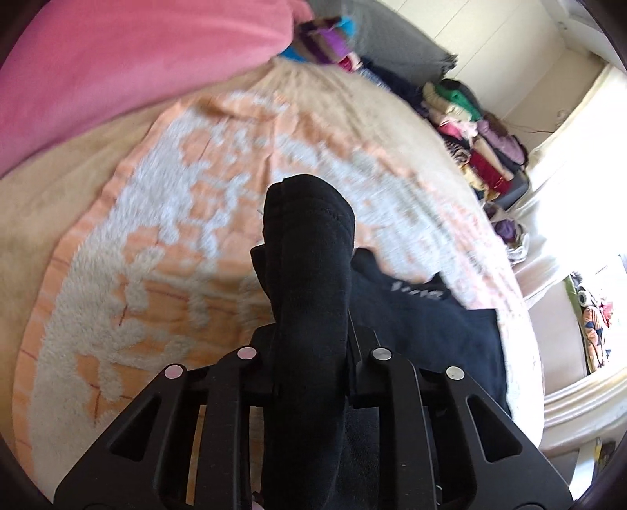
Taking the point at 314,121 as the reference, how far behind it is the point at 486,93 in depth? Report lengths in centimetres.
roughly 113.7 cm
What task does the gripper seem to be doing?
Folding or handling a black garment
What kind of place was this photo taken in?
It looks like a bedroom, with a bed and light curtains.
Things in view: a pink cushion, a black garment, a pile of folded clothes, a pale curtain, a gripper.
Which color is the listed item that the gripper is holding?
Black
